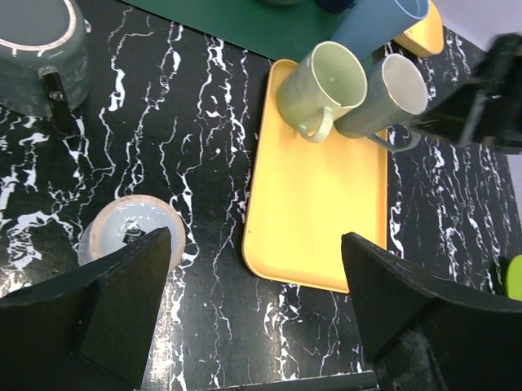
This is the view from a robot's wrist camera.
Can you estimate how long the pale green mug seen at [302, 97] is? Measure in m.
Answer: 0.12 m
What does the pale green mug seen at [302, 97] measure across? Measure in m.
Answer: 0.08 m
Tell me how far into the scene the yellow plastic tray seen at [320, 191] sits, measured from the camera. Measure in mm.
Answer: 436 mm
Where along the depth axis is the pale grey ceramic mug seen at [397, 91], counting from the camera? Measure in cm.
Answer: 39 cm
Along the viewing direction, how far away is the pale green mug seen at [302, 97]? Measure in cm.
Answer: 38 cm
